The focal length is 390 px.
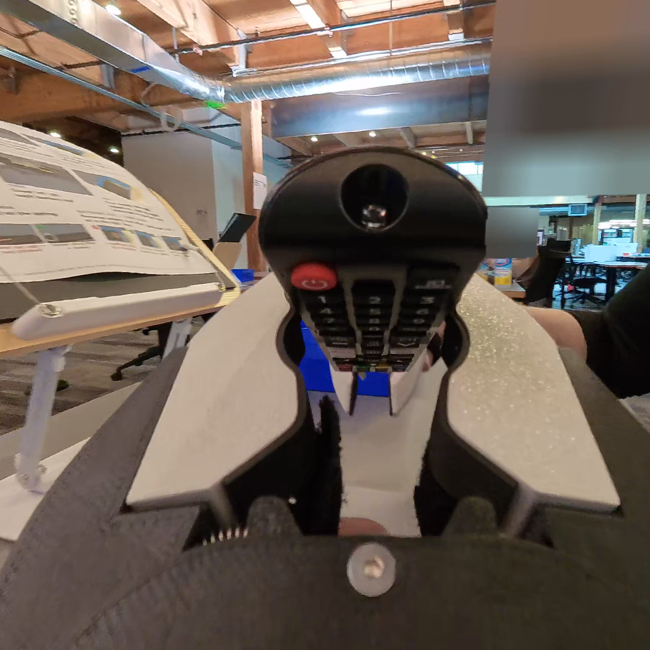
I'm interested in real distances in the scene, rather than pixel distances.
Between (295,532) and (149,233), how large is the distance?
1.613ft

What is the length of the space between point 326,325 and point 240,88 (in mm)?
4935

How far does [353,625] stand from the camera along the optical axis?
1.83 inches

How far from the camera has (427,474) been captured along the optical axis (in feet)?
1.21

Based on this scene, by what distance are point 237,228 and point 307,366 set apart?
8.118ft

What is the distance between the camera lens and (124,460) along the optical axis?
72 millimetres

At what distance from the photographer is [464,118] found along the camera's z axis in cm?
394.7

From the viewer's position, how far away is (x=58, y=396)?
298.0 cm

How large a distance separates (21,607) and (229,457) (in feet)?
0.09

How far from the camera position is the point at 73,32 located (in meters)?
3.12

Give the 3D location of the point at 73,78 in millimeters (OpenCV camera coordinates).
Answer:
(-2703, -2720, 4513)

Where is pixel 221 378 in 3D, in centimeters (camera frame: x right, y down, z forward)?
(-2.0, 1.1, 8.6)

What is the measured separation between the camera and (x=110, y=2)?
3740 millimetres

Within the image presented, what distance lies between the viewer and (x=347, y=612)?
0.156 ft

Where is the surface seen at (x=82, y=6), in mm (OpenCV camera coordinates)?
(-1795, -2418, 3061)

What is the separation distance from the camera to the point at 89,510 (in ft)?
0.22
